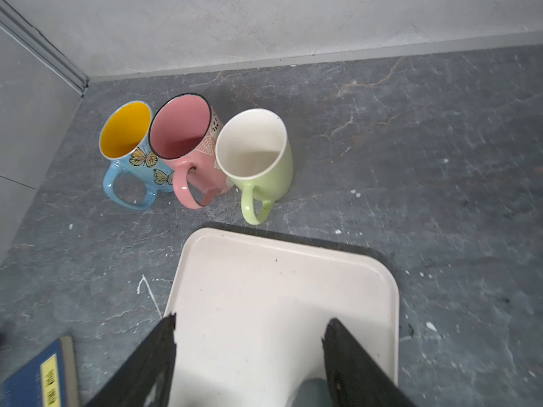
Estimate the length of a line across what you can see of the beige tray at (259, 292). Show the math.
Actual span ≈ 26.4 cm
Opposite edges: (177, 317), (398, 317)
Span in pixels = 398 − 177 = 221 px
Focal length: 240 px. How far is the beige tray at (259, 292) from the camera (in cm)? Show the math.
Depth = focal length × actual span / span in pixels = 240 × 26.4 / 221 = 28.7 cm
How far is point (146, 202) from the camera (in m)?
0.378
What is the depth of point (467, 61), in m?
0.328
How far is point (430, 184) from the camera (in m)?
0.291
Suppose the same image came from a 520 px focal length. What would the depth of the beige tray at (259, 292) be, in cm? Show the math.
Depth = focal length × actual span / span in pixels = 520 × 26.4 / 221 = 62.1 cm
